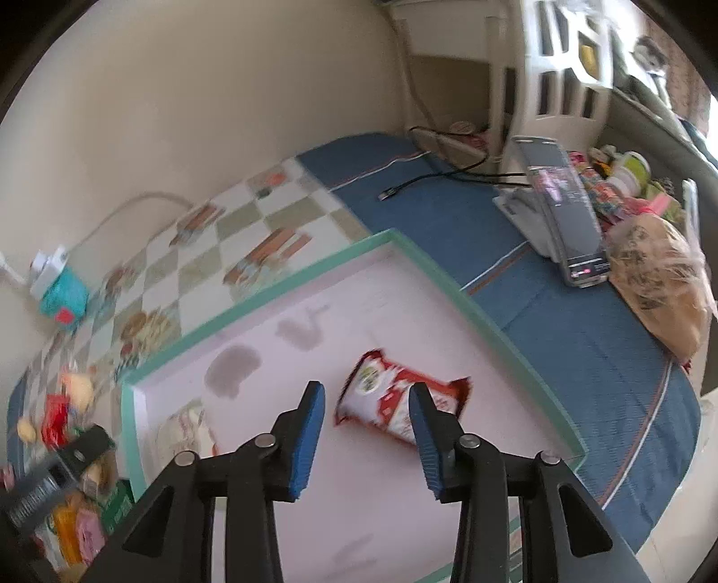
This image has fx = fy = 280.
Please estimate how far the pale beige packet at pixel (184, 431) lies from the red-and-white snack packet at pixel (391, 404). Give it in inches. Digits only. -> 6.0
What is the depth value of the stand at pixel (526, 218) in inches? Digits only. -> 10.2
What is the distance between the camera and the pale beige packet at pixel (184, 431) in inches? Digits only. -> 6.2
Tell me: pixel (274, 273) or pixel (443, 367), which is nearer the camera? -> pixel (443, 367)
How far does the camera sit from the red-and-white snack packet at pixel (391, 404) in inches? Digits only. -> 6.0
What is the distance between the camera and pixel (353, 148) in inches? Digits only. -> 16.1
